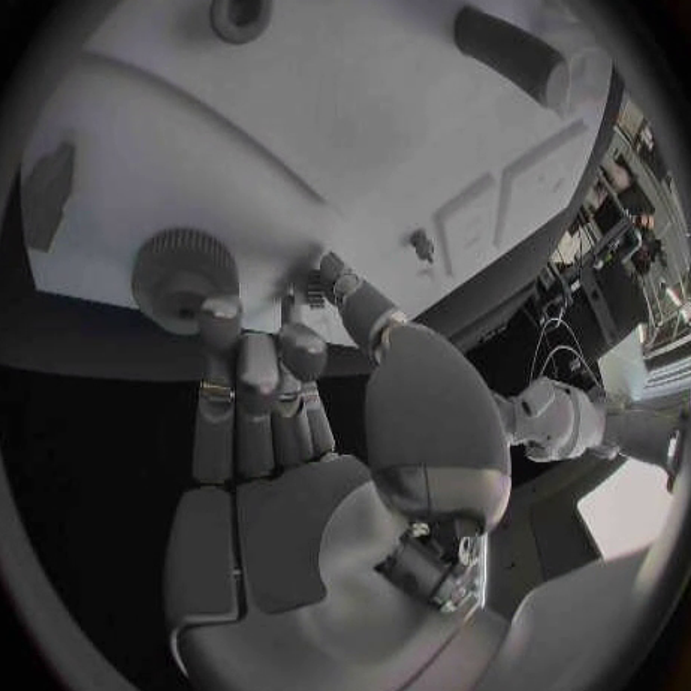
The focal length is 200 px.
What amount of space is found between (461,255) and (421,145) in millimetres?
136

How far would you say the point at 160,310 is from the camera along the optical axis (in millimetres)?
75

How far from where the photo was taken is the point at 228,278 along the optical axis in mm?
91

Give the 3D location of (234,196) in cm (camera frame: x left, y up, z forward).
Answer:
(4.8, 5.2, 7.1)

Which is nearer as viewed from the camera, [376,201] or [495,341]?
[376,201]

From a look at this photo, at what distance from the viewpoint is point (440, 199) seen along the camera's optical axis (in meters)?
0.115

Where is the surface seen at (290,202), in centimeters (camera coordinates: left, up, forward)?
(2.6, 5.5, 8.6)

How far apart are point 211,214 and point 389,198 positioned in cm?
9.5

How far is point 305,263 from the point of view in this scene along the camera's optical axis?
126 mm

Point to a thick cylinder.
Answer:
(510,51)

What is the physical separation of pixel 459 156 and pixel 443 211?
1.48 inches

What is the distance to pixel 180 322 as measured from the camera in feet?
0.283

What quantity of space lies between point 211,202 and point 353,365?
1.185ft

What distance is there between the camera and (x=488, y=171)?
0.100 m

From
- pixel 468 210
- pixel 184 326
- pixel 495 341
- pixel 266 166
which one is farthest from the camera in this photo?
pixel 495 341

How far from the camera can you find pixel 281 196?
8.1 centimetres

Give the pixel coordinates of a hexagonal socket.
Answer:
(241,6)

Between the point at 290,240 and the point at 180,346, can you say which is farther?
the point at 180,346

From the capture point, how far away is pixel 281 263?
0.117m
